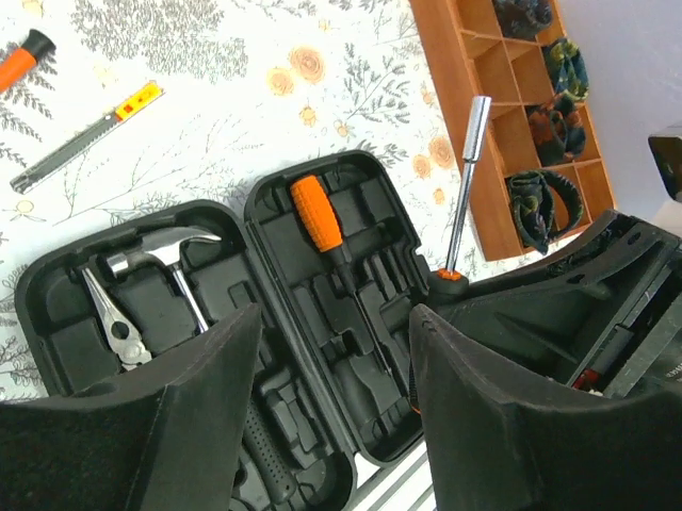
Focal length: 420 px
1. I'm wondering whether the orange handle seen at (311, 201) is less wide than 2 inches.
yep
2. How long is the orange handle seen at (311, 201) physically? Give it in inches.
2.4 inches
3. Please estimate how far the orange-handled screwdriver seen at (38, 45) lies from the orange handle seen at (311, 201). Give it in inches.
8.1 inches
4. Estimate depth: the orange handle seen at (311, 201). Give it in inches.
13.3 inches
